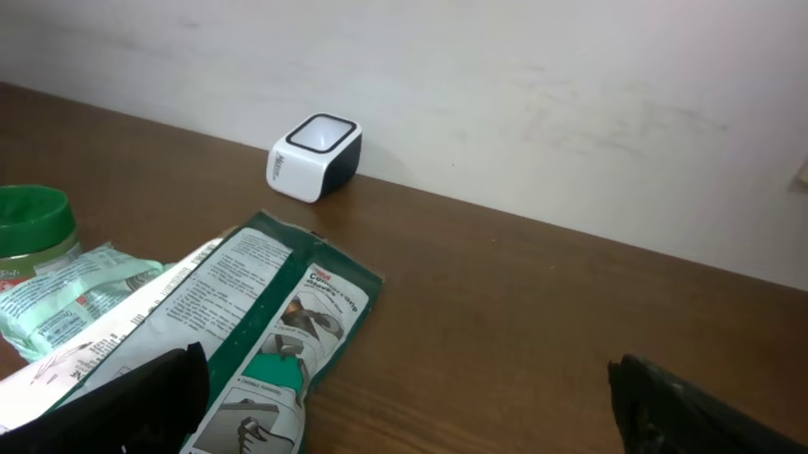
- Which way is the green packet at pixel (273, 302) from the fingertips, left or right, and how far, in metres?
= left: 0.098
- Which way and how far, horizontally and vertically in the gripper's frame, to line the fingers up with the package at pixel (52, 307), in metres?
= left: 0.231 and down: 0.089
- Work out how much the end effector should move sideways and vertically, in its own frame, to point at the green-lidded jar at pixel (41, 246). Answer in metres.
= left: 0.249 and down: 0.058
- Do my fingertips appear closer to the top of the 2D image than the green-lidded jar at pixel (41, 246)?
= No
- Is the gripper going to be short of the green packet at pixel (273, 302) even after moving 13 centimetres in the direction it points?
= Yes
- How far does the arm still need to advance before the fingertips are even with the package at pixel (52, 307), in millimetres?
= 148
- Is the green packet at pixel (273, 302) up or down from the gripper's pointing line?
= down
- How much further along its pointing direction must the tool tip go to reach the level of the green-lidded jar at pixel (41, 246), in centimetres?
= 17.5
